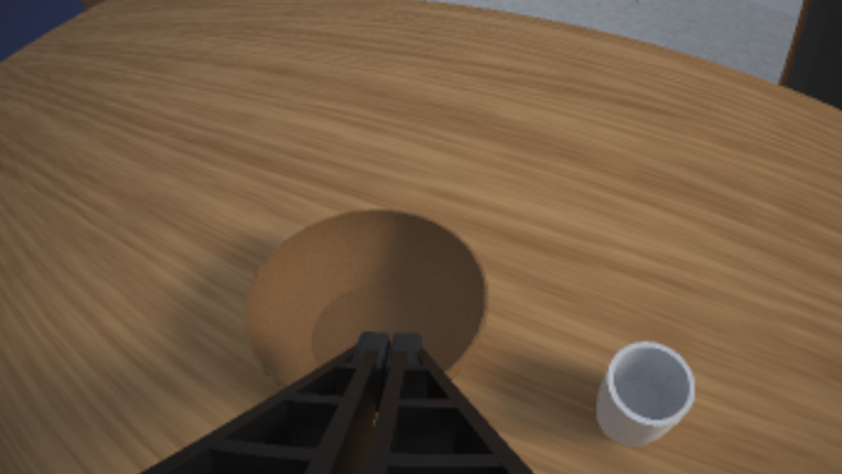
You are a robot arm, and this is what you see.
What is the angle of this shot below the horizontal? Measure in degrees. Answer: 45 deg.
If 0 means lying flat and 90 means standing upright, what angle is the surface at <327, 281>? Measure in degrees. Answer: 37 deg.
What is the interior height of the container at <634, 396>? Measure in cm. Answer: 2.1 cm.
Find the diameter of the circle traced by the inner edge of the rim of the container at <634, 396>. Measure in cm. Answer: 2.7 cm.
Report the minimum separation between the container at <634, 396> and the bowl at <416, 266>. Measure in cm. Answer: 4.3 cm.
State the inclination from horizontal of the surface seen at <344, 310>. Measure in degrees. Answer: 1 deg.
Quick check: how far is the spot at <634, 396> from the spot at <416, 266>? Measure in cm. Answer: 10.0 cm.
